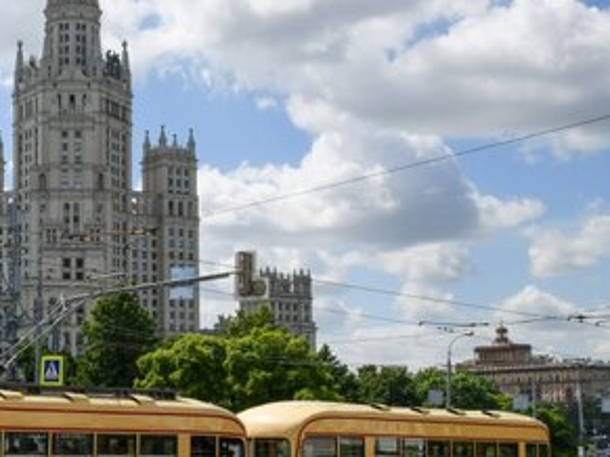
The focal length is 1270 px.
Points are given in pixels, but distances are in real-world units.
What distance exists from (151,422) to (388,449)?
20.7ft

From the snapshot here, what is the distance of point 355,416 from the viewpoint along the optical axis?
26029 mm

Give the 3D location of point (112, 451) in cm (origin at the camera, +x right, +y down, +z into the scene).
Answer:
(-331, 385, 2162)

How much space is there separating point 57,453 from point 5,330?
1032 centimetres

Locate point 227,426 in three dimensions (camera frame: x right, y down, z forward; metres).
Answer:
(-1.46, 3.74, 23.89)

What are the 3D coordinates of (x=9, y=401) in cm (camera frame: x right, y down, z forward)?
(-481, 282, 2035)

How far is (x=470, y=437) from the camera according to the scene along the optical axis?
28957 mm

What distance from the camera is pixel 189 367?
7363 cm

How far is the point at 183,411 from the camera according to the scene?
23127 millimetres

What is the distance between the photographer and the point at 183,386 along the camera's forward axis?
7324cm

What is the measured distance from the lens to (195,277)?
27.9 meters

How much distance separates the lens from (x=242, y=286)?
28312mm

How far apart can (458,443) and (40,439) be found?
36.7ft

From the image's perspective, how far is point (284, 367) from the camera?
243 ft

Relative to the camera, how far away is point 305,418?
2510 centimetres
